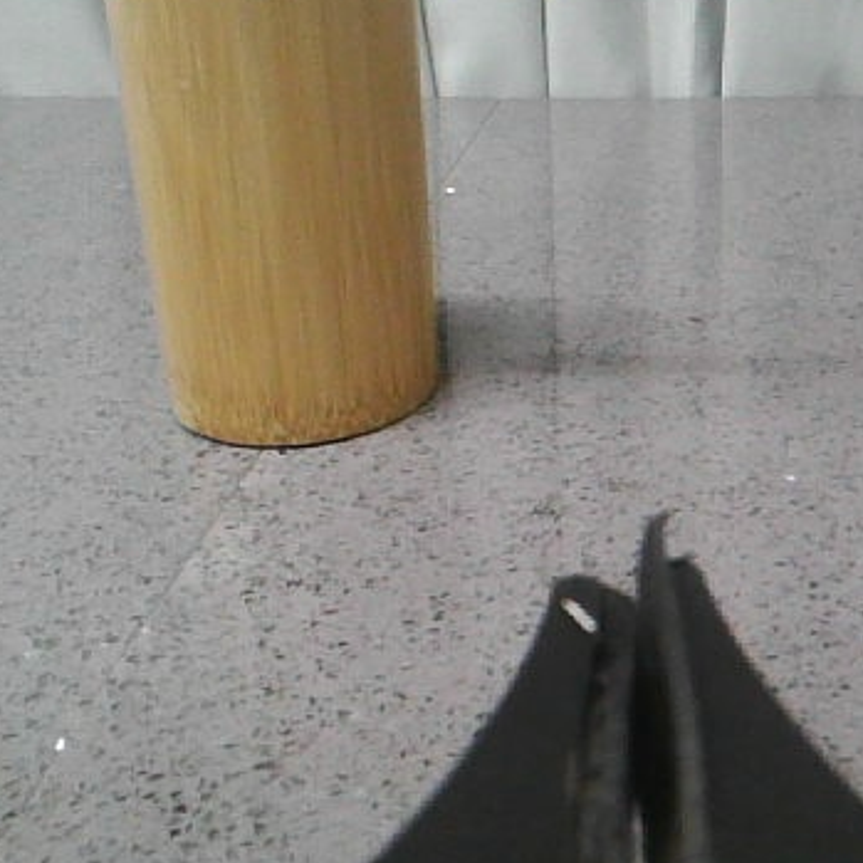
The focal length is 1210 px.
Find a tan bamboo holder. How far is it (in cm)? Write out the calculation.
Position in the image: (265, 60)
Endpoints: (142, 206), (425, 178)
Apparent size = √((425 - 142)² + (206 - 178)²) = 284 px
True size ≈ 7.6 cm
Distance from the camera = focal length · true size / apparent size = 1210 · 7.6 / 284 = 32.4 cm
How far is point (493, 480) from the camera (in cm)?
32.7
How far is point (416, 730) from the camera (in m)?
0.24
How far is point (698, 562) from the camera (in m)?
0.29
